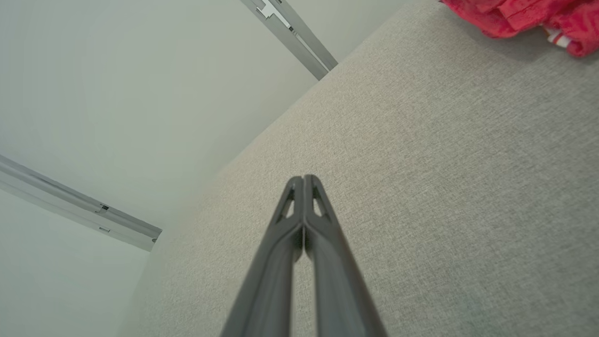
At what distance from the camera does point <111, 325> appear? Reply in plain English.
Seen from the camera, point <111, 325> lies at a depth of 85.5 cm.
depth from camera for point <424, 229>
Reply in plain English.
Judging by eye, point <424, 229> is 18.4 cm from the camera.
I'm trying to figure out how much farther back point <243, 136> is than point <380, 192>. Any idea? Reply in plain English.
The depth of point <243, 136> exceeds that of point <380, 192> by 65.6 cm.
